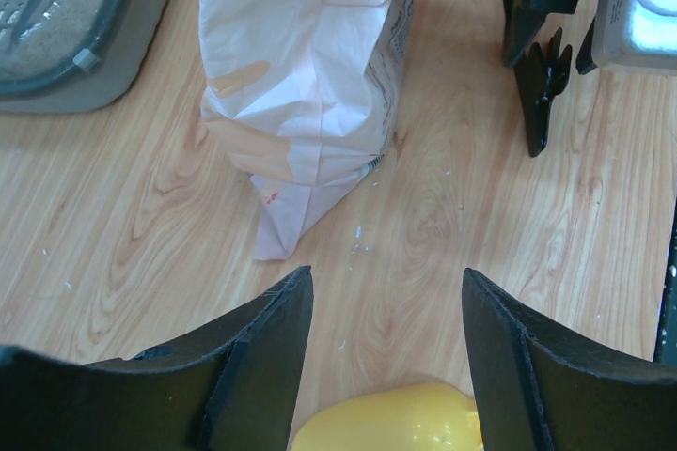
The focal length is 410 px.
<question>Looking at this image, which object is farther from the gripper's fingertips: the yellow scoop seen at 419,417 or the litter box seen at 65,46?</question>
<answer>The litter box</answer>
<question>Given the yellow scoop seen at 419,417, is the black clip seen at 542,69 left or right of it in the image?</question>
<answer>Right</answer>
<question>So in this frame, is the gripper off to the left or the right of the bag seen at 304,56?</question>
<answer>Right</answer>
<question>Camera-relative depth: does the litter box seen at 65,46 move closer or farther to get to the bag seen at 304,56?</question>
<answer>Closer</answer>
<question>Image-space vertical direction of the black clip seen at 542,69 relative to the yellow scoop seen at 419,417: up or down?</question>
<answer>Up</answer>
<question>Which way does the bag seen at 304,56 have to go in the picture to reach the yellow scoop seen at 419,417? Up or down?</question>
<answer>Down</answer>
